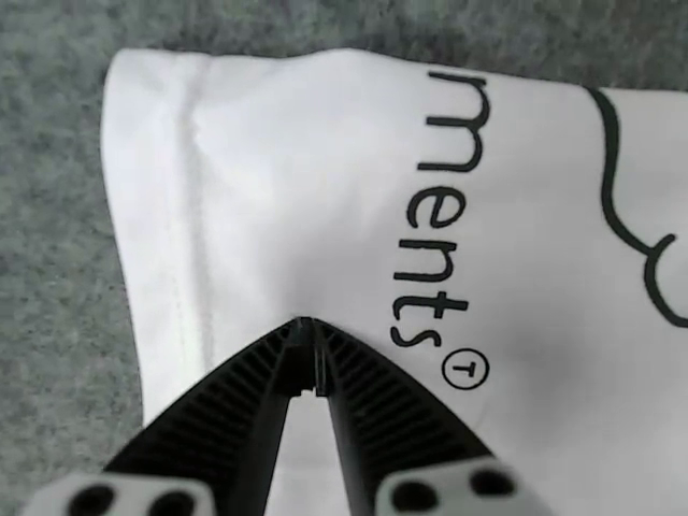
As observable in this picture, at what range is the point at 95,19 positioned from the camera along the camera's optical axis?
0.108 m

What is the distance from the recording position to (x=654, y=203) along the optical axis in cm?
11.2

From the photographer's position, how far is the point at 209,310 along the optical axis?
12.0 cm

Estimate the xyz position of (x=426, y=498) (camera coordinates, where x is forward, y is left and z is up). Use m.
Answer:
(0.074, -0.014, -0.037)

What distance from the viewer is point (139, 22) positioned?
10.8 centimetres

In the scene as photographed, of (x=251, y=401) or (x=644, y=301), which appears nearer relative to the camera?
(x=251, y=401)

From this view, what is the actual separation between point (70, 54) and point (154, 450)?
0.087 m

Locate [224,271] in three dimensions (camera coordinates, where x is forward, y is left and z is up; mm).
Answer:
(117, 26, -4)

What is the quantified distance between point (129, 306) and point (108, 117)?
48 mm

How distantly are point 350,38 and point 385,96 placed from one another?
0.016 meters

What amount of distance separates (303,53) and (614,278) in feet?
0.294

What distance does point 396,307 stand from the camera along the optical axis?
0.393 feet

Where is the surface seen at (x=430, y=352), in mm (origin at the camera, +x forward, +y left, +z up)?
(123, -25, -25)

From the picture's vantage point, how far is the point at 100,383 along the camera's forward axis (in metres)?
0.132

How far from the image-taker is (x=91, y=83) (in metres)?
0.111

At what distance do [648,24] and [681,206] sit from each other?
0.136 ft

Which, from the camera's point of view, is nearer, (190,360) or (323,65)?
(323,65)

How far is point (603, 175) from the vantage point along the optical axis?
0.361 feet

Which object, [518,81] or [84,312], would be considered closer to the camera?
[518,81]

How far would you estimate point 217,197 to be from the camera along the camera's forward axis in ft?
0.365
